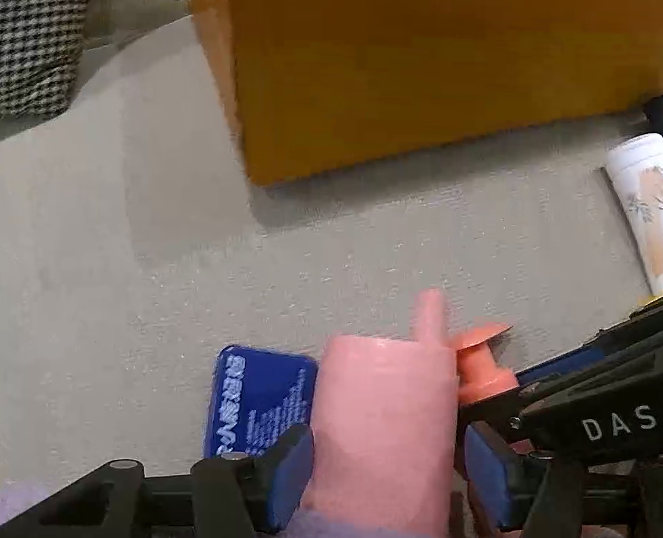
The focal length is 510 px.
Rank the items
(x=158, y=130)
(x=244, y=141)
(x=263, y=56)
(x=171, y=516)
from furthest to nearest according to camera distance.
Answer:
(x=158, y=130) → (x=244, y=141) → (x=263, y=56) → (x=171, y=516)

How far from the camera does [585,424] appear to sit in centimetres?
10.7

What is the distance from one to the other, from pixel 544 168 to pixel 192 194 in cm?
19.3

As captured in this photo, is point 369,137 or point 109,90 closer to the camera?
point 369,137

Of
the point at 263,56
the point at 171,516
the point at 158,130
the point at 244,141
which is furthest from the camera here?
the point at 158,130

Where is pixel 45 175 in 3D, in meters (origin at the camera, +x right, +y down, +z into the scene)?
(-0.171, -0.057, 0.264)

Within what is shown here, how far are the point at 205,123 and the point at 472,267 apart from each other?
16.9 cm

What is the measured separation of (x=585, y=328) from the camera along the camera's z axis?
224 mm

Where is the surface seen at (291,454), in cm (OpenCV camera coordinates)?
(-1.0, 4.5, 11.8)

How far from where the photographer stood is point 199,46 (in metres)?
0.319

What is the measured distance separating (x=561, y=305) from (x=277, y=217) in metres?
0.146

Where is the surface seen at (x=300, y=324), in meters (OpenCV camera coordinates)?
(-0.014, 0.024, 0.224)

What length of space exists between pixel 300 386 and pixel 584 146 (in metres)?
0.222

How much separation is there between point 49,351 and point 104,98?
171mm

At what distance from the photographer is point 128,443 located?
0.636 ft

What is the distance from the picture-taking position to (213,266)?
0.236 metres

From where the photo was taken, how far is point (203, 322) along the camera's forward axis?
0.730 feet

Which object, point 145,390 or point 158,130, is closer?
point 145,390

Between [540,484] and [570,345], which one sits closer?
[540,484]

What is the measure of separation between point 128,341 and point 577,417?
0.186 metres

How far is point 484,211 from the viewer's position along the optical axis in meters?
0.254

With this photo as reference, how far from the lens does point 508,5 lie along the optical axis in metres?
0.184

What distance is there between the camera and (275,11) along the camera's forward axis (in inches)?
6.34
